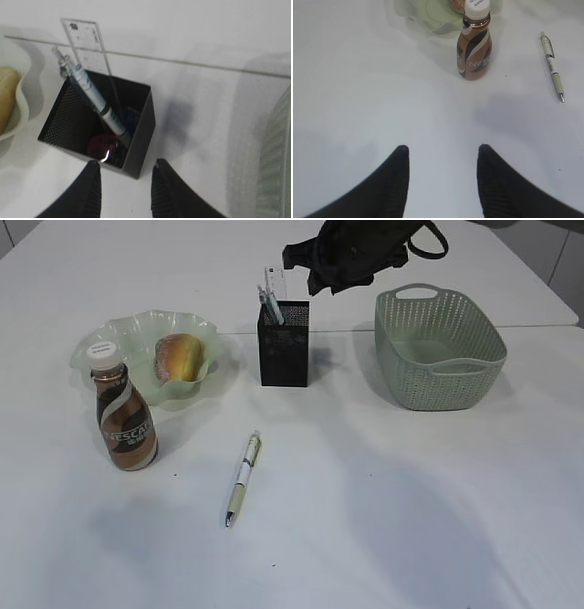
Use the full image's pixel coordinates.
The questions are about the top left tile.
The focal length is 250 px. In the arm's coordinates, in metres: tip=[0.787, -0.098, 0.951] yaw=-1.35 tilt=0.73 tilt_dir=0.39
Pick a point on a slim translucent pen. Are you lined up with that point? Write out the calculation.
Slim translucent pen: at (92, 94)
Where the gripper would land if lowered straight down: (143, 179)
Error right in the picture ≈ -0.035 m
Error up in the picture ≈ 0.065 m
Picture right, in the arm's axes = (cos(yaw), sin(yaw)) = (cos(-1.35), sin(-1.35)) = (0.219, -0.976)
Picture up, in the arm's axes = (-sin(yaw), cos(yaw)) = (0.976, 0.219)
Move = error right × picture right + error up × picture up = -0.035 × (0.219, -0.976) + 0.065 × (0.976, 0.219) = (0.056, 0.048) m
Target = tip + move = (0.787, -0.098) + (0.056, 0.048) = (0.843, -0.050) m
Length of the move = √(0.056² + 0.048²) = 0.074 m
Lined up (within 0.02 m)? 0.074 ≥ 0.02, so no
